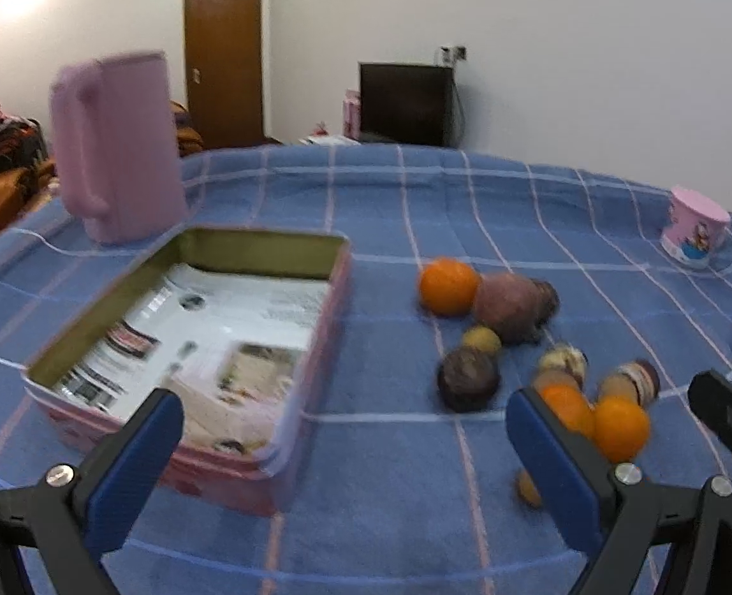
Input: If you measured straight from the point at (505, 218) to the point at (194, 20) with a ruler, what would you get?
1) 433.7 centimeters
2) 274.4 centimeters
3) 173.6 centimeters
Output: 1) 433.7 centimeters
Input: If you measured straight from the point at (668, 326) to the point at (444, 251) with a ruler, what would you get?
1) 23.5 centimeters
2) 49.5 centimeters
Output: 1) 23.5 centimeters
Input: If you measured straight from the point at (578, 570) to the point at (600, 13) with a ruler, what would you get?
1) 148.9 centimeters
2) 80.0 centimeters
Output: 1) 148.9 centimeters
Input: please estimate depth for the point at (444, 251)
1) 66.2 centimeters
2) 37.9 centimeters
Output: 2) 37.9 centimeters
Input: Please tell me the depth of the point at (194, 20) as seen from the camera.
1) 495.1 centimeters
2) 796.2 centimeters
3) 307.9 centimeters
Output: 3) 307.9 centimeters
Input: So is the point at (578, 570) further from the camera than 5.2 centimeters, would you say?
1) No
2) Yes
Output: 2) Yes
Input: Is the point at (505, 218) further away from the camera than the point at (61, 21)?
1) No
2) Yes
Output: 1) No
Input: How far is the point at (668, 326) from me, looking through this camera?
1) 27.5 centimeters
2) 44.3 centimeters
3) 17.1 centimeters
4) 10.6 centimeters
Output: 1) 27.5 centimeters
